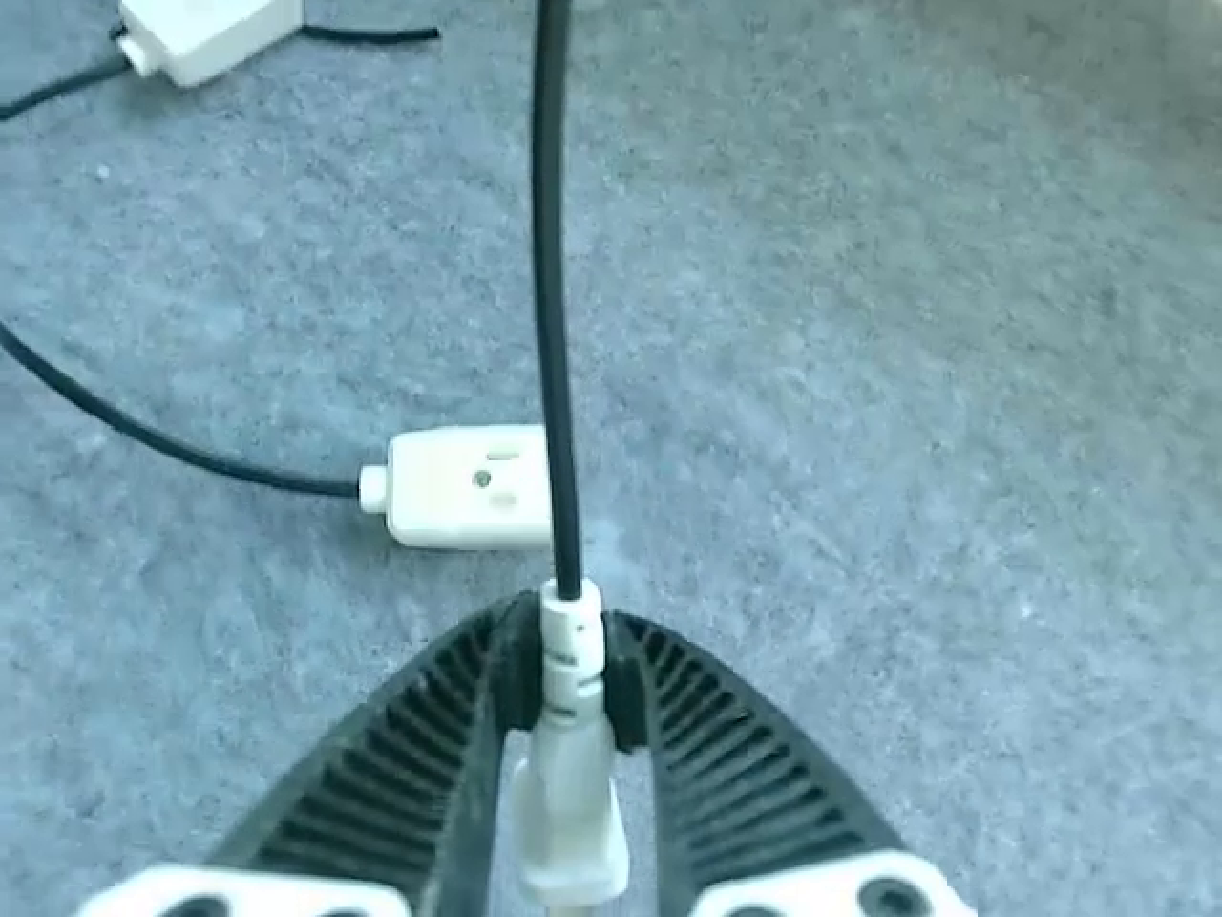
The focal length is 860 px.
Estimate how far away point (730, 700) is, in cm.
10.2
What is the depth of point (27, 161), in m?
0.263
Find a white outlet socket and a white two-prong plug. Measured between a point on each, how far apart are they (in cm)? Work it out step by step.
White outlet socket: at (472, 488), depth ≈ 21.8 cm
White two-prong plug: at (568, 791), depth ≈ 12.1 cm
Gap in the image plane ≈ 5.0 cm
Depth gap = 21.8 - 12.1 = 9.7 cm
Straight-line distance = √(gap in the image plane² + depth gap²) = √(5.0² + 9.7²) = 10.9 cm
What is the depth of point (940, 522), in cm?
25.4
